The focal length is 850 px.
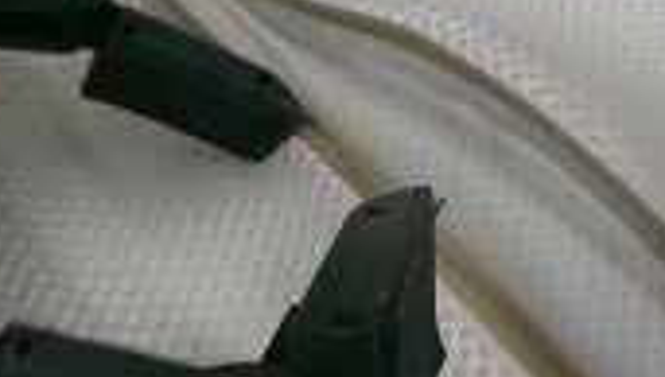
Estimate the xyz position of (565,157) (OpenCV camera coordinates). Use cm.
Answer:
(4.9, -0.7, 17.4)

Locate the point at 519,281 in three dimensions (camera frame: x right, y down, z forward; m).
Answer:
(0.038, 0.019, 0.168)

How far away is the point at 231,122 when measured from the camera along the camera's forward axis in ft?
0.610

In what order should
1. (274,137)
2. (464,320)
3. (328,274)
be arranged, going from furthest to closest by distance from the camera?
1. (274,137)
2. (464,320)
3. (328,274)

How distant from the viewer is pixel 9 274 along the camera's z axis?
0.191 metres

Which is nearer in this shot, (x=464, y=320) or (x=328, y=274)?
(x=328, y=274)

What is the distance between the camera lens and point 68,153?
0.678 ft

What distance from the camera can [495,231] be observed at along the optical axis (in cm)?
17.6

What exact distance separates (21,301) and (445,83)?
0.099m

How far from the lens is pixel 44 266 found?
19.1 cm

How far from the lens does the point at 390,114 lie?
0.196 meters

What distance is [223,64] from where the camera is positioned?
0.178 m

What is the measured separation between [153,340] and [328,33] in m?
0.079

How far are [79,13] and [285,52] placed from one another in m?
0.051

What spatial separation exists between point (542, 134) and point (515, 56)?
2.0 cm

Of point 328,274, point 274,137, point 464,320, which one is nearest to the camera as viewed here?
point 328,274

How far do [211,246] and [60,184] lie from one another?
0.130ft

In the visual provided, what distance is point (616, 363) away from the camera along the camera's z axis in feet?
0.505

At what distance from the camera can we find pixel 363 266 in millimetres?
84

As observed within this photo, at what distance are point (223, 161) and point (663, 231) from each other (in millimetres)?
97

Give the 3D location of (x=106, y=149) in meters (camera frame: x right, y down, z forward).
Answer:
(-0.049, -0.008, 0.205)

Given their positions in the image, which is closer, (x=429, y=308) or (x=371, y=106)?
(x=429, y=308)

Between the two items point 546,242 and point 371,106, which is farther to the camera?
point 371,106
